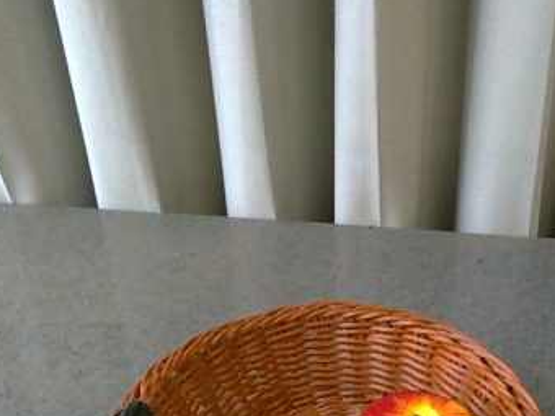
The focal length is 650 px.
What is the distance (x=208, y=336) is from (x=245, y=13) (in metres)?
0.311

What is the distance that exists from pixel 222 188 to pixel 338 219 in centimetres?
14.5

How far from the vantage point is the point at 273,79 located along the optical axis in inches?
25.12

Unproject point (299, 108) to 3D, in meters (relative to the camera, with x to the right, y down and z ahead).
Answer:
(0.024, -0.097, 0.666)

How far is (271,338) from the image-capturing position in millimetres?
423

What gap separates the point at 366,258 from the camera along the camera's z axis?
0.632 m

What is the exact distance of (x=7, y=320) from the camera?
0.571 metres

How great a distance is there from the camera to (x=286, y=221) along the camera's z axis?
0.716 m

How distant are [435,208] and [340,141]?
129mm

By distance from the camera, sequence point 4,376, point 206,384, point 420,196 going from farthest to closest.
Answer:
point 420,196 > point 4,376 > point 206,384

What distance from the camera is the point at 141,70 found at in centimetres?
67.0

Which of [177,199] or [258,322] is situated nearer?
[258,322]

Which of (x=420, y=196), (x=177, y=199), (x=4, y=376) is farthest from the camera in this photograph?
(x=177, y=199)

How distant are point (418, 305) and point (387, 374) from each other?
0.145 m

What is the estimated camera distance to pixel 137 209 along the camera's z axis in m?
0.749

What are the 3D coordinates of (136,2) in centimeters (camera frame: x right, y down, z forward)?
(-12.8, -18.7, 64.5)

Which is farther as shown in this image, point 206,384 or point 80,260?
point 80,260

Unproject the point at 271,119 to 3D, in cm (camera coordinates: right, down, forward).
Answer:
(-0.4, -8.4, 65.5)

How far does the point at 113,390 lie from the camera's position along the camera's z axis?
0.476m

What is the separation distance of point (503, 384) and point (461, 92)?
1.192 ft

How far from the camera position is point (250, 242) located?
677 mm

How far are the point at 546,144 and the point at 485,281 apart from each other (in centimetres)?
15.3

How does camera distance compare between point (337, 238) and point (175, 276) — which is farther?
point (337, 238)
